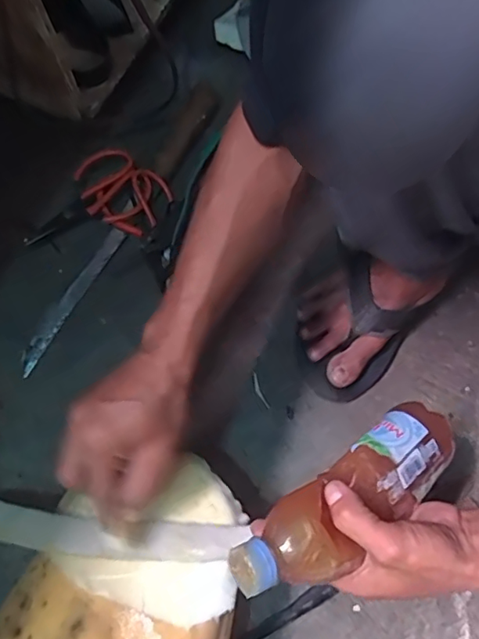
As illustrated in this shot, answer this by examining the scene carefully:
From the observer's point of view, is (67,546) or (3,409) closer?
(67,546)

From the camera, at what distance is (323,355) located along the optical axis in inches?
24.05

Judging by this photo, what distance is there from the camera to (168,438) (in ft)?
1.33

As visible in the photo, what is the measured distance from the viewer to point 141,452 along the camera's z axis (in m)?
0.40

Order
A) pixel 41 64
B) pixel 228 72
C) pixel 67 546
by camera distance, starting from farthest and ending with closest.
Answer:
pixel 228 72, pixel 41 64, pixel 67 546

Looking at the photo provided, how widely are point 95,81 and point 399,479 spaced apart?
57.8cm

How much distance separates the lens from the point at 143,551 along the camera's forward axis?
43.9 cm

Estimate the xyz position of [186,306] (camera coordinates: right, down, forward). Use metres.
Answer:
(-0.040, -0.010, 0.411)

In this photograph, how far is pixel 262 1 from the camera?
331 mm

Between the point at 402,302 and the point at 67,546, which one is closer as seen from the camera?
the point at 67,546

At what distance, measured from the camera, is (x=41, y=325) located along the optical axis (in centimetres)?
64.0

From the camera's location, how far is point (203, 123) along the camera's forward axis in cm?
71.4

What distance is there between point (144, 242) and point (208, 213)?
0.23 meters

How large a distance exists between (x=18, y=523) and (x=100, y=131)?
491 millimetres

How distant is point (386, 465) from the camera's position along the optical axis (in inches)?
16.35

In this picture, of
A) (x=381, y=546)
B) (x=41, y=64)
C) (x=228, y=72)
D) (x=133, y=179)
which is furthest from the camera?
(x=228, y=72)

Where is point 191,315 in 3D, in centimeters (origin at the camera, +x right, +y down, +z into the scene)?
(-3.7, -0.3, 41.0)

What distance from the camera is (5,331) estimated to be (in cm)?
63.5

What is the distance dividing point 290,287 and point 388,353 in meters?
0.14

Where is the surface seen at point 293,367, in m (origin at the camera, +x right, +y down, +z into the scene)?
(0.063, 0.056, 0.625)

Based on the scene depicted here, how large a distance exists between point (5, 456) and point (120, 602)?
0.23 meters

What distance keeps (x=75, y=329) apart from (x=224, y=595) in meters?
0.34

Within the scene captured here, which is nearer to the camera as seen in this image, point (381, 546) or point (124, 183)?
point (381, 546)
